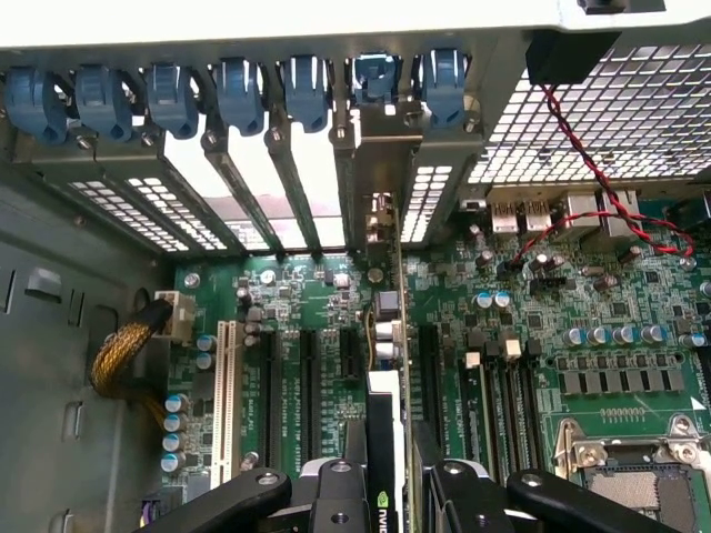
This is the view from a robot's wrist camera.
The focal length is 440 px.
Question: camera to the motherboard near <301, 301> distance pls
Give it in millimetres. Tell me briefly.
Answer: The estimated depth of the motherboard near <301, 301> from the camera is 236 mm.

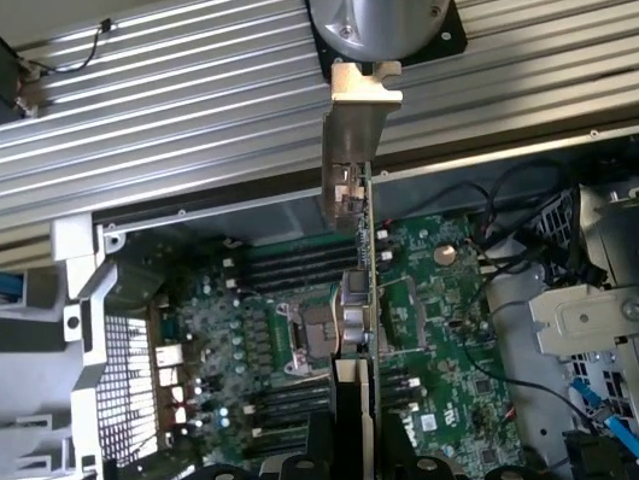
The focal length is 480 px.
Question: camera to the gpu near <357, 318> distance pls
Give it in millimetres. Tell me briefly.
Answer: The estimated depth of the gpu near <357, 318> from the camera is 144 mm.

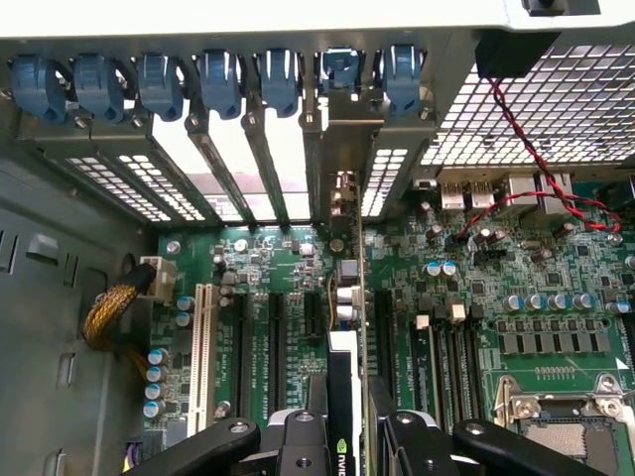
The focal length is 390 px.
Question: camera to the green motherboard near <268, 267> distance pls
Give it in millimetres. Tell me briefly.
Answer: The estimated depth of the green motherboard near <268, 267> from the camera is 236 mm.

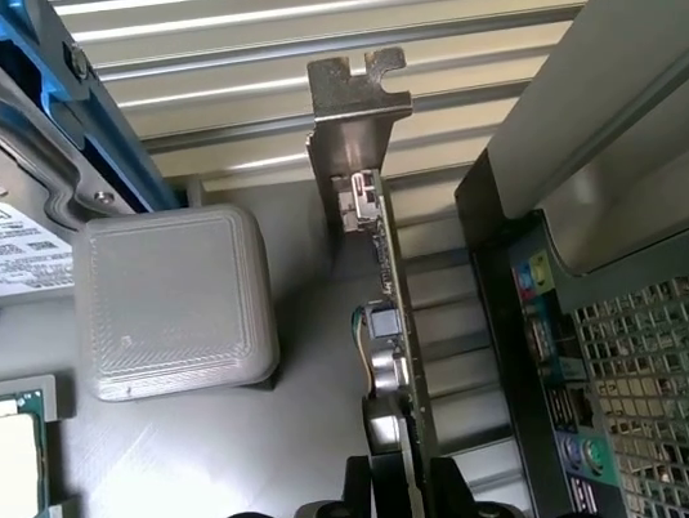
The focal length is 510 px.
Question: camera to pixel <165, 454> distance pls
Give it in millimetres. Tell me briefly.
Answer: The estimated depth of pixel <165, 454> from the camera is 201 mm.

